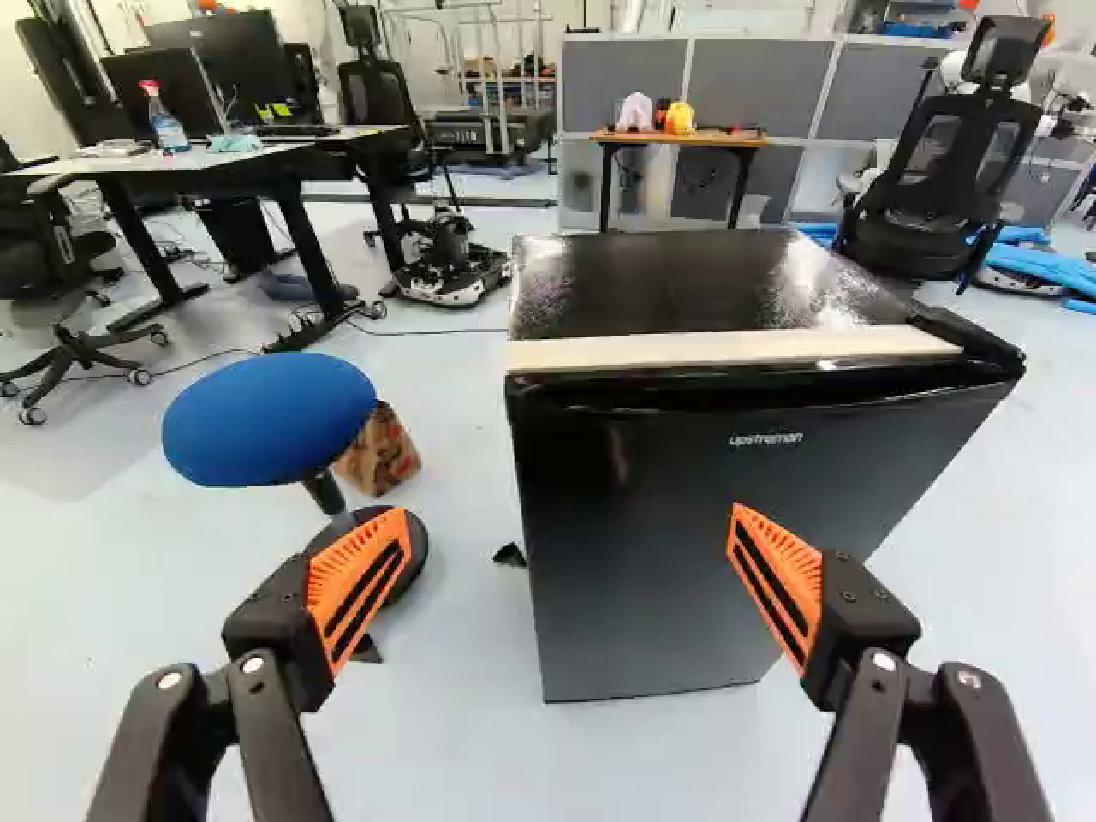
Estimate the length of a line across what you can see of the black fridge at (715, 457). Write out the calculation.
Real size ≈ 44.9 cm
Edge pixels: (513, 472), (966, 440)
Size in the image = √((966 − 513)² + (472 − 440)²) = 454 px
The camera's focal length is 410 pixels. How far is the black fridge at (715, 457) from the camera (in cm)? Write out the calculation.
Distance from the camera = focal length × real size / size in the image = 410 × 44.9 / 454 = 40.5 cm
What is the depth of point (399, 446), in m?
1.179
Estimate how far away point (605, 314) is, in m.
0.425
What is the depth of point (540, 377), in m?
0.339
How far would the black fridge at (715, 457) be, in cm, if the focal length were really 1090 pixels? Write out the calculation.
Distance from the camera = focal length × real size / size in the image = 1090 × 44.9 / 454 = 107.8 cm
